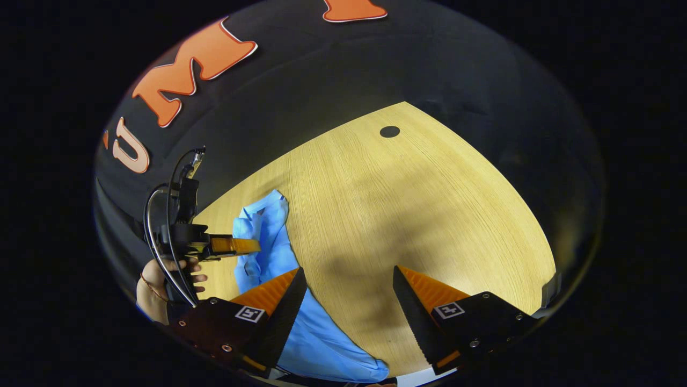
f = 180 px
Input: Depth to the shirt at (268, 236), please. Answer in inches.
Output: 14.7 inches.
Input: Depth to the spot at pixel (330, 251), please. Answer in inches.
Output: 11.9 inches.
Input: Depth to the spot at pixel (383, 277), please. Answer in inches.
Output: 9.4 inches.
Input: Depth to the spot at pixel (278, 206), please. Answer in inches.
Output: 15.3 inches.
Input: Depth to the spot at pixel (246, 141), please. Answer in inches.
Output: 17.2 inches.
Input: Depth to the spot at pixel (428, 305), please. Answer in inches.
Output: 2.9 inches.
